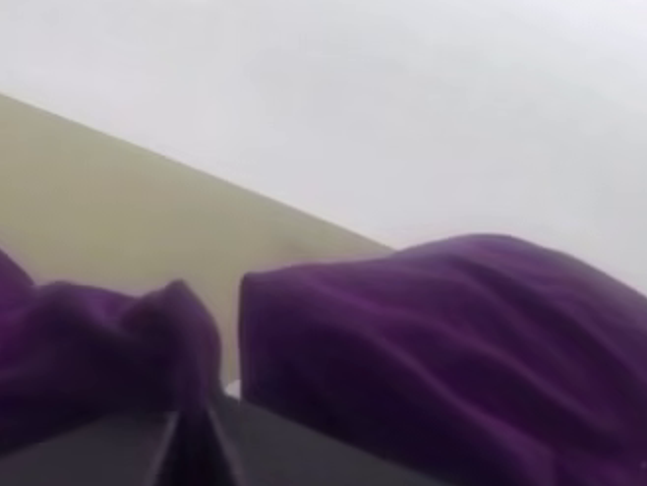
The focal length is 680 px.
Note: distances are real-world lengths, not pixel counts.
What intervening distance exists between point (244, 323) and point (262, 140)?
39.9cm

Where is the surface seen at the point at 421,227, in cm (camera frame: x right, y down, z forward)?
(9.2, -1.4, 62.8)

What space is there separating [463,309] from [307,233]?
0.252 metres

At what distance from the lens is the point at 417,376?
0.199m

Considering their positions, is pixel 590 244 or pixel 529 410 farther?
pixel 590 244

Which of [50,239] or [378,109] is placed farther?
[378,109]

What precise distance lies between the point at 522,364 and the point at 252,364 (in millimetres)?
95

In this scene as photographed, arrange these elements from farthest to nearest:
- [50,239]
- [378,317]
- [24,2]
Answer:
1. [24,2]
2. [50,239]
3. [378,317]

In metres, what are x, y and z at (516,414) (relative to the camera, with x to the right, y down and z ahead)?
(0.065, 0.055, 0.211)

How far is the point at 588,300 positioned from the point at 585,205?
0.349m

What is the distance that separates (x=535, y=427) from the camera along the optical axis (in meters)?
0.211

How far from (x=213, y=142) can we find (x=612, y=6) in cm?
36.5

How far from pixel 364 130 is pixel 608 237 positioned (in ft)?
0.840

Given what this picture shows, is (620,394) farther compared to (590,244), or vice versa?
(590,244)

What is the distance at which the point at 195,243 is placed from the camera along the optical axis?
0.435m

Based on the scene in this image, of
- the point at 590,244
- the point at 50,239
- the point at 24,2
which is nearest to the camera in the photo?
the point at 50,239

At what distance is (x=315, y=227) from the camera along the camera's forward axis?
491 mm

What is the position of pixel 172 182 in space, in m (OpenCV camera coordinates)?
(-0.106, -0.043, 0.465)

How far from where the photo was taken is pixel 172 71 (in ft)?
1.834

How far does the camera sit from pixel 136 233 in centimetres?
42.0

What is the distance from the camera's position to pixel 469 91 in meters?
0.538

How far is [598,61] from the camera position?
0.503 meters

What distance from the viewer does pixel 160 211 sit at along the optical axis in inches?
17.39
